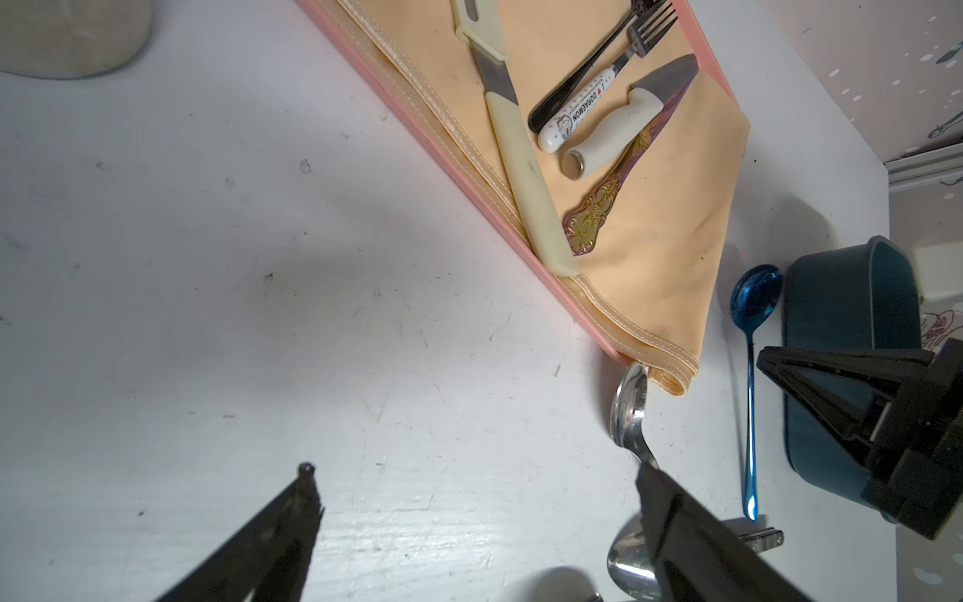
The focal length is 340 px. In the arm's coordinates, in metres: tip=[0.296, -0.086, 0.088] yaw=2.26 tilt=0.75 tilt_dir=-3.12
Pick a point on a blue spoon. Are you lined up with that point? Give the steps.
Blue spoon: pixel (757, 289)
Going straight down, the gripper lands at: (399, 423)
Gap right in the picture ≈ 0.317 m
Gap up in the picture ≈ 0.076 m
Picture right, in the arm's axes = (cos(yaw), sin(yaw)) = (cos(2.26), sin(2.26)) = (-0.636, 0.772)
Picture up, in the arm's axes = (-sin(yaw), cos(yaw)) = (-0.772, -0.636)
Move = gap right × picture right + gap up × picture up = 0.317 × (-0.636, 0.772) + 0.076 × (-0.772, -0.636) = (-0.260, 0.196) m
Goal = tip + move = (0.296, -0.086) + (-0.260, 0.196) = (0.036, 0.110) m
Length of the move = √((-0.260)² + 0.196²) = 0.326 m
Lined up (within 0.02 m)? 0.326 ≥ 0.02, so no
